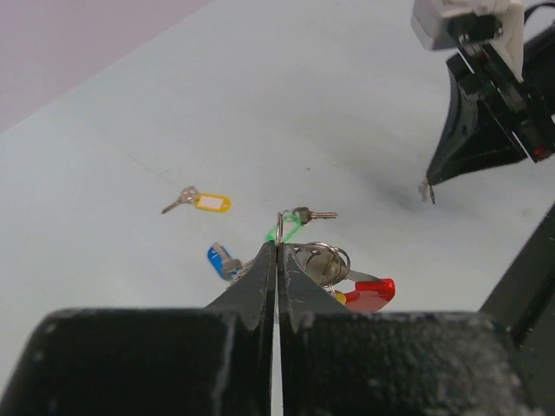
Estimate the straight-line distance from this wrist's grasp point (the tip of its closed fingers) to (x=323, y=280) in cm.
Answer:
3.2

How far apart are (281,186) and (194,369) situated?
1.334ft

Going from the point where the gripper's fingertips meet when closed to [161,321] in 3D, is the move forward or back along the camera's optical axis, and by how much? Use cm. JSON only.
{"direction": "back", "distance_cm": 11.5}

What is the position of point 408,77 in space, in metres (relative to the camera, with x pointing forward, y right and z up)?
(0.508, 0.193, 0.201)

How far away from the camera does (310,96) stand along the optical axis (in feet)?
1.685

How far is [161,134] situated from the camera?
51.0cm

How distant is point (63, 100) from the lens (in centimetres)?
58.0

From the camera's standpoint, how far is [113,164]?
491 mm

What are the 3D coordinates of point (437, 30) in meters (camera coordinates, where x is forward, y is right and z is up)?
(0.198, 0.093, 0.106)

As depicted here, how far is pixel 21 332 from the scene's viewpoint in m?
0.375

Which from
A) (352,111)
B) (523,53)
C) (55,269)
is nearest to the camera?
(523,53)

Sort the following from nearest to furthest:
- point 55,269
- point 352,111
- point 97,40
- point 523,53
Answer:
point 523,53 → point 55,269 → point 352,111 → point 97,40

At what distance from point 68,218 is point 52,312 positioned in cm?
12.6

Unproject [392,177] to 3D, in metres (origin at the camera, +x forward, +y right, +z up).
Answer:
(0.422, 0.140, 0.042)

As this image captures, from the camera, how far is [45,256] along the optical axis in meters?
0.424

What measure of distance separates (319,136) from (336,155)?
42 mm

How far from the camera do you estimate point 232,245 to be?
40.0 cm

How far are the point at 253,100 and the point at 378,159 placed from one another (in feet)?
0.706

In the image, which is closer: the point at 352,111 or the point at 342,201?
the point at 342,201

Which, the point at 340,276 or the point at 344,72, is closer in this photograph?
the point at 340,276

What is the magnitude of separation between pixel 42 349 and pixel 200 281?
14.27 inches

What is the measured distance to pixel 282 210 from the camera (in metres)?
0.417

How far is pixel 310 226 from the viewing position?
40.1cm

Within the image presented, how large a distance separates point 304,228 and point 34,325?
0.326 m

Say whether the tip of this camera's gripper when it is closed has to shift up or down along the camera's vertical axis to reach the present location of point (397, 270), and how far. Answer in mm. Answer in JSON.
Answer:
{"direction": "down", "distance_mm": 47}

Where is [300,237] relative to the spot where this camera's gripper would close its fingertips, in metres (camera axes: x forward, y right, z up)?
(0.246, 0.025, -0.013)
